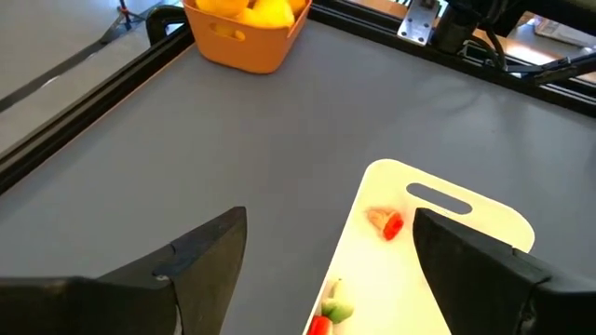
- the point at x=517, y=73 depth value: 48.2 cm
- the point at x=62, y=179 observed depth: 29.9 cm
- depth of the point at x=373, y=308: 25.8 cm
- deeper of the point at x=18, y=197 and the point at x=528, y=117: The point at x=528, y=117
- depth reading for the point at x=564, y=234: 33.7 cm
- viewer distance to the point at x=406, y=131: 40.2 cm
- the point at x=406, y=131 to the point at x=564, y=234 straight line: 21.0 cm
